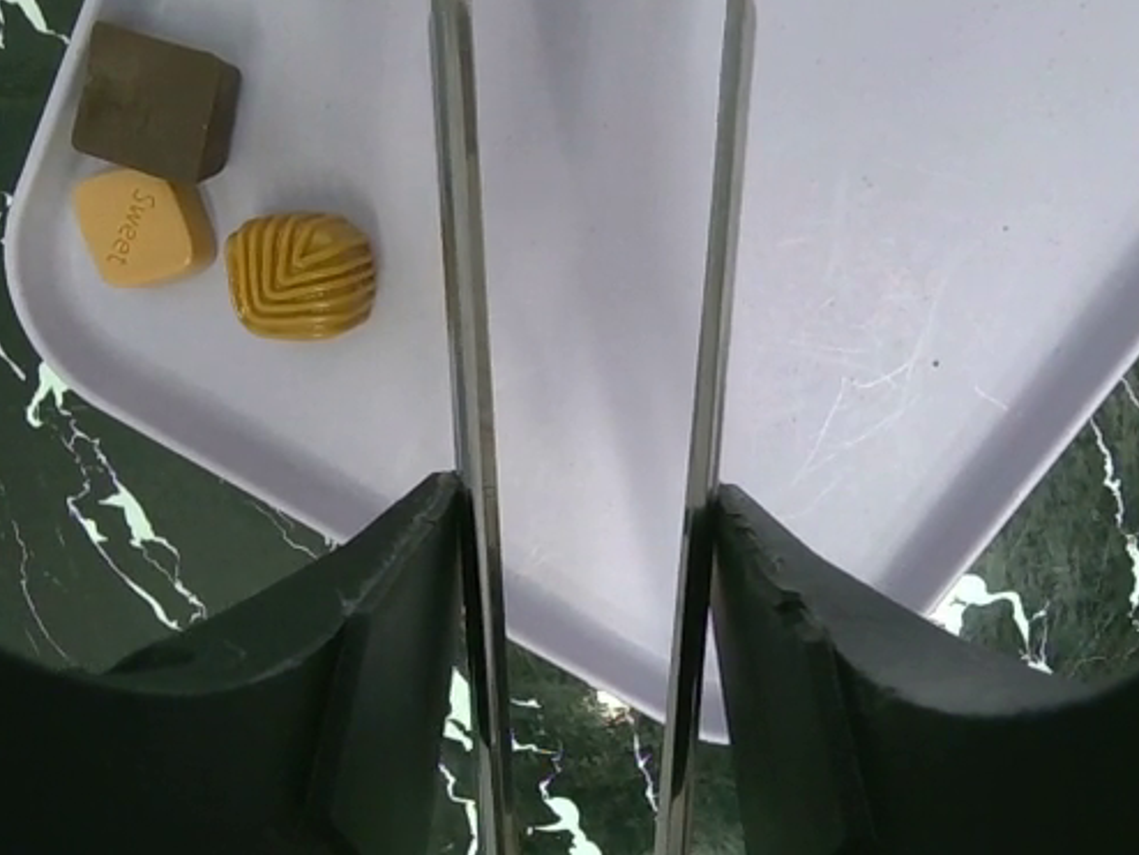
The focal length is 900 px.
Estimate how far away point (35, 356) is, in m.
0.218
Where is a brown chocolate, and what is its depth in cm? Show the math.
Pixel: (160, 102)
Endpoints: (137, 169), (174, 45)
Size in the image = √((174 − 137)² + (169 − 45)²) = 129 px
Real size ≈ 2.6 cm
Depth = focal length × real size ÷ size in the image = 900 × 2.6 ÷ 129 = 18.1 cm
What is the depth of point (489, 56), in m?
0.188
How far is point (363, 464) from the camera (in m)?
0.215
